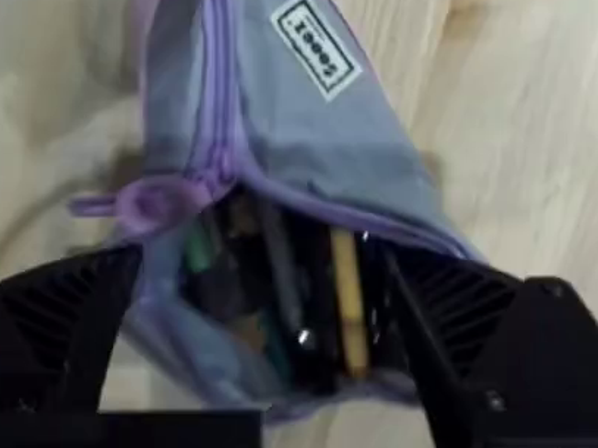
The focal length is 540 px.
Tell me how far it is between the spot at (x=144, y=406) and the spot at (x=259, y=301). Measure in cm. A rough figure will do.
10 cm
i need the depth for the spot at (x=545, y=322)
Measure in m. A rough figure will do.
0.16 m
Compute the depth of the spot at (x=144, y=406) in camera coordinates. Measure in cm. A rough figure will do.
27 cm
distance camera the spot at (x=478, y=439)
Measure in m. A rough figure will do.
0.12 m
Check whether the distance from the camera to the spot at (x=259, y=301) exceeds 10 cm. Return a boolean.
True
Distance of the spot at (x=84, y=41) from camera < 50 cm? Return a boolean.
True
